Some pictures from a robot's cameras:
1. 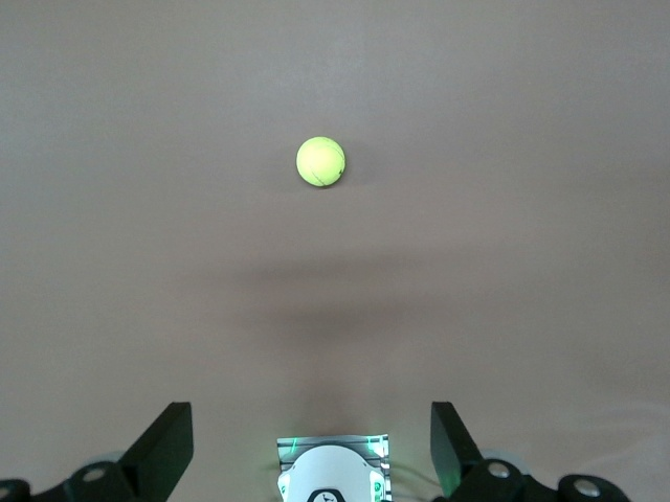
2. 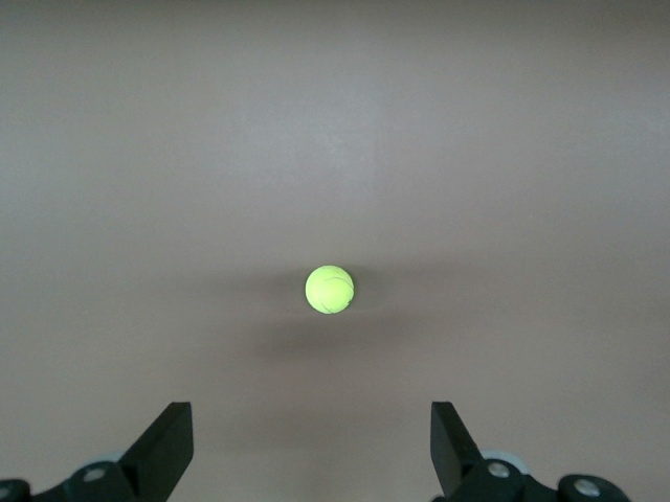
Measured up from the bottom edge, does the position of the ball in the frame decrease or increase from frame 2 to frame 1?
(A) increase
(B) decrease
A

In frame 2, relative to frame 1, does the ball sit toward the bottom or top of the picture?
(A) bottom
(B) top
A

